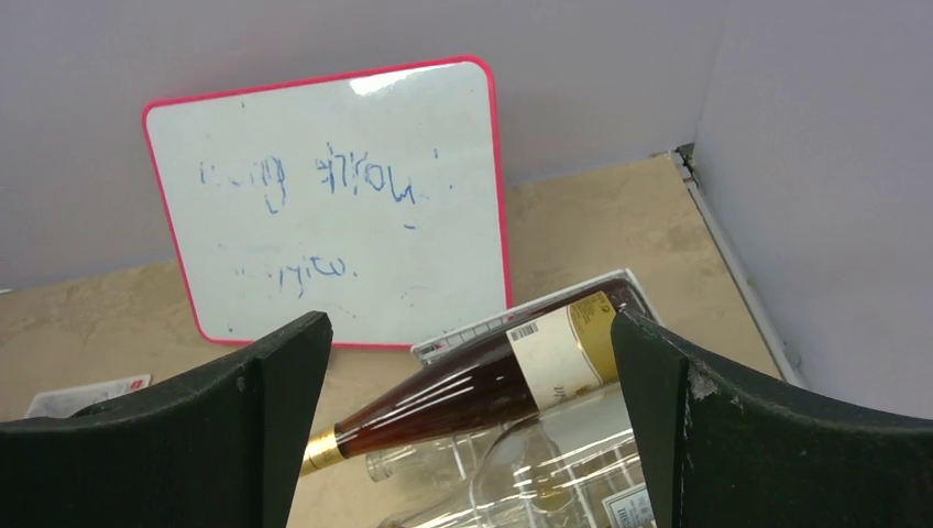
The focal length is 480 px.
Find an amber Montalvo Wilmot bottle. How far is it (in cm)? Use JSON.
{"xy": [539, 362], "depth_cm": 34.8}
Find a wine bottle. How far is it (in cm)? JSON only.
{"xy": [558, 477], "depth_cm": 31.2}
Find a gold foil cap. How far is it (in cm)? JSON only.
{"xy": [321, 451], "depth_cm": 37.5}
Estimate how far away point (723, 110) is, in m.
0.579
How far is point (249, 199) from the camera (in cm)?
54.1
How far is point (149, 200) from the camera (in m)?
0.665
